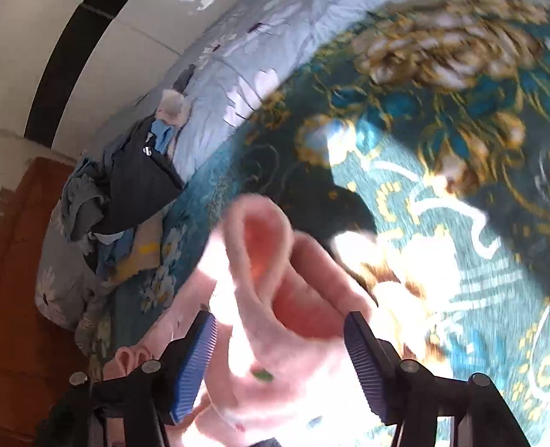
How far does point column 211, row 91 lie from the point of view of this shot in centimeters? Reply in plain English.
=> The distance between the lens and point column 211, row 91 is 47.8 centimetres.
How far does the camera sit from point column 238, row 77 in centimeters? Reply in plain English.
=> The camera sees point column 238, row 77 at a depth of 41.0 centimetres.
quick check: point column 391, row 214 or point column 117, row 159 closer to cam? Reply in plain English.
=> Of point column 391, row 214 and point column 117, row 159, the shallower in depth is point column 391, row 214.
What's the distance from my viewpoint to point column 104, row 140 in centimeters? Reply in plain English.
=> From where the picture was taken, point column 104, row 140 is about 110.4 centimetres away.
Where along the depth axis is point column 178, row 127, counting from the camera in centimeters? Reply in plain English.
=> Along the camera's viewing axis, point column 178, row 127 is 45.3 centimetres out.
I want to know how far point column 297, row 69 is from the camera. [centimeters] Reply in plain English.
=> The depth of point column 297, row 69 is 35.2 centimetres.
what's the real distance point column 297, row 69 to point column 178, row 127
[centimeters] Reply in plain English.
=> Straight-line distance, point column 297, row 69 to point column 178, row 127: 24.6 centimetres.
